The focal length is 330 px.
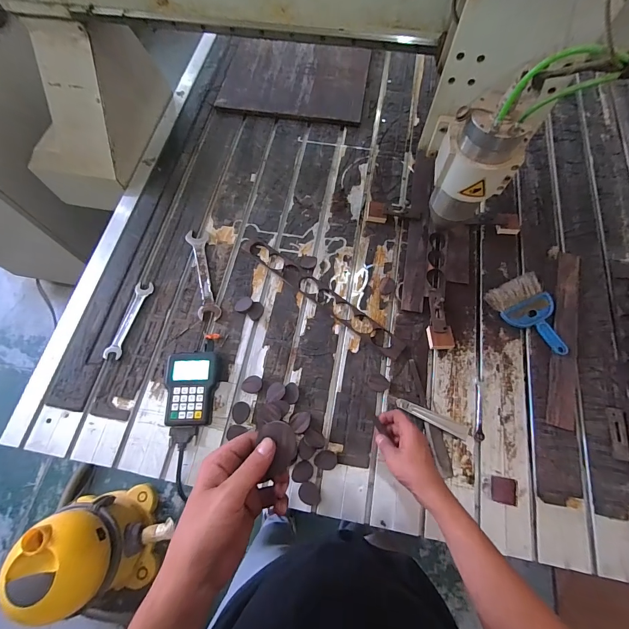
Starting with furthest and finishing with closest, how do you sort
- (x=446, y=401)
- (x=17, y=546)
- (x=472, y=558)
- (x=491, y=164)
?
(x=17, y=546) → (x=446, y=401) → (x=491, y=164) → (x=472, y=558)

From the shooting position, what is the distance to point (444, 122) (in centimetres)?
60.5

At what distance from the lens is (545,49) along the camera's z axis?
0.483 metres

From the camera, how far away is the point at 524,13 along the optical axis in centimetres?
46.2

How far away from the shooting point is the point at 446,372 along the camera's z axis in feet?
2.311

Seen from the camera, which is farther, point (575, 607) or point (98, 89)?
point (575, 607)

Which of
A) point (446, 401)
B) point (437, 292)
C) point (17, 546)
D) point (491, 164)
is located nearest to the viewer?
point (491, 164)

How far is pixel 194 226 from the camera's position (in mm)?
850

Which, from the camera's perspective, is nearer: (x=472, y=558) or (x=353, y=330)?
(x=472, y=558)

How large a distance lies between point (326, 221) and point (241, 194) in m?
0.246

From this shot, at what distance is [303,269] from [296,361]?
0.230m

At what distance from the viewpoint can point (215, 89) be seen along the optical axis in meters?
1.042

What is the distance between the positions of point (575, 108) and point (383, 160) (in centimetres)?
61.7

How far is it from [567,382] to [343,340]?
0.476 metres

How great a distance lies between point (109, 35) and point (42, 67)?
0.569ft

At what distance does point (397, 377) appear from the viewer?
2.295ft

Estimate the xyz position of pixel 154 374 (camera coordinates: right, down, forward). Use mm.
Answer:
(-349, 131, 712)

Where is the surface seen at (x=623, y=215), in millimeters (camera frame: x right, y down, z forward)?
(800, -256, 845)

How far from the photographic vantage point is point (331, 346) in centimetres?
72.9

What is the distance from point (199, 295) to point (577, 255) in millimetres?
913

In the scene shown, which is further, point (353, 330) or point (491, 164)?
point (353, 330)

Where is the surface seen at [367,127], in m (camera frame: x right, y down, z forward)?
(0.158, -0.556, 0.972)

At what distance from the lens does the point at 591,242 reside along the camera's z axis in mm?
802
